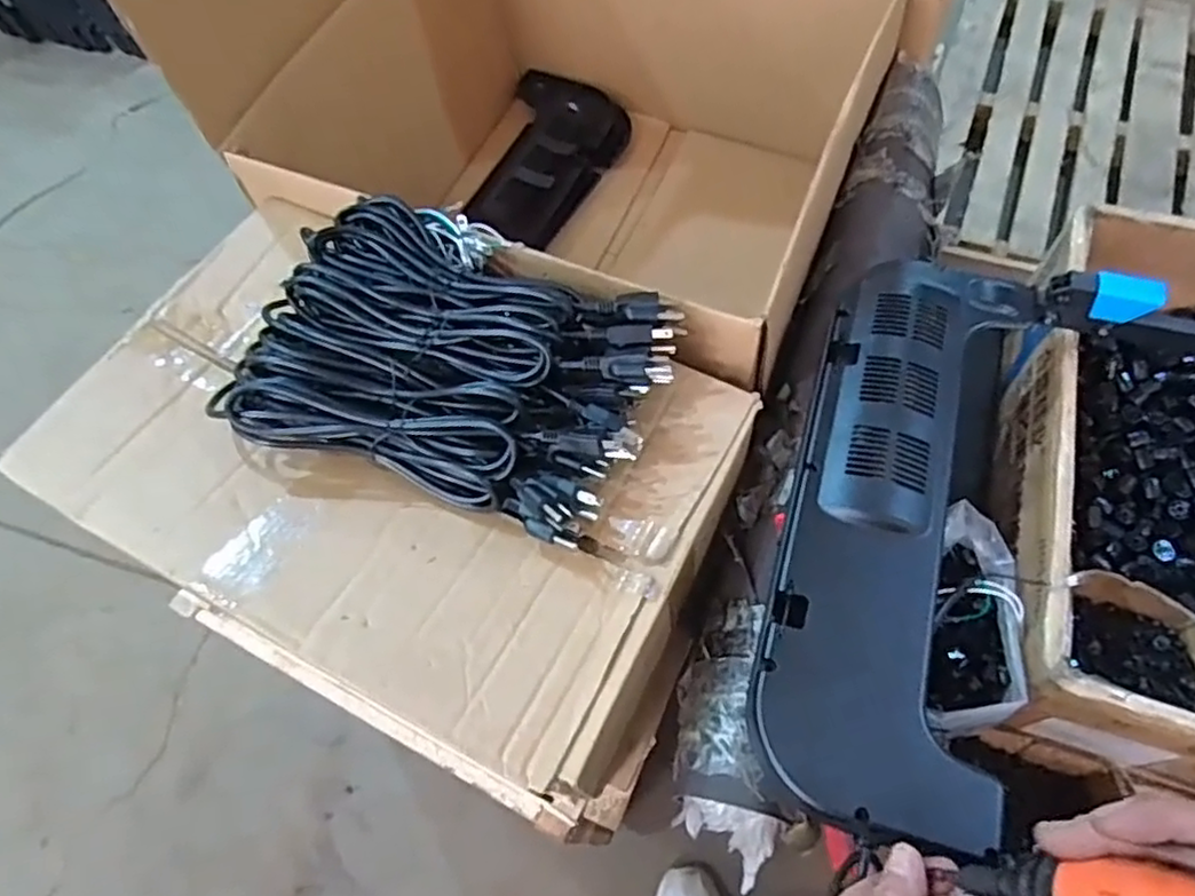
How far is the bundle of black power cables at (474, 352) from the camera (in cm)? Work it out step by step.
Edges: (264, 307), (639, 448)
True span ≈ 33.2 cm
Span in the image = √((639 − 264)² + (448 − 307)²) = 401 px
Focal length ≈ 740 px
Distance = focal length × true span / span in the image = 740 × 33.2 / 401 = 61.3 cm
